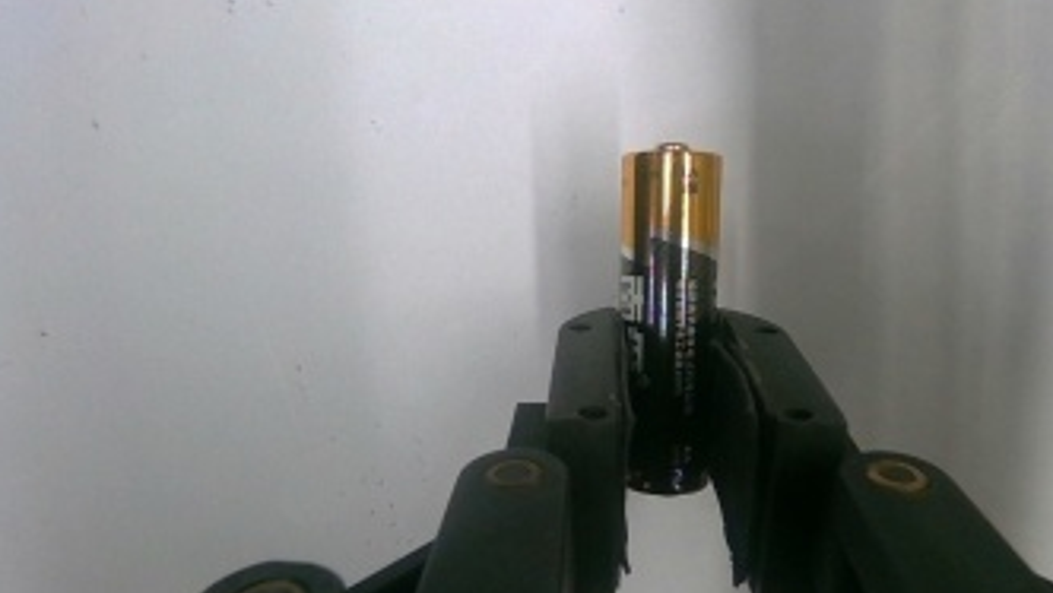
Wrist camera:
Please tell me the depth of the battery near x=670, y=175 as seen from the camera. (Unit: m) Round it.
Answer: Close to 0.08 m.
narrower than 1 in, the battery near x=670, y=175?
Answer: Yes
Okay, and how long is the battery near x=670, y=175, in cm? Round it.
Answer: 4 cm, roughly.
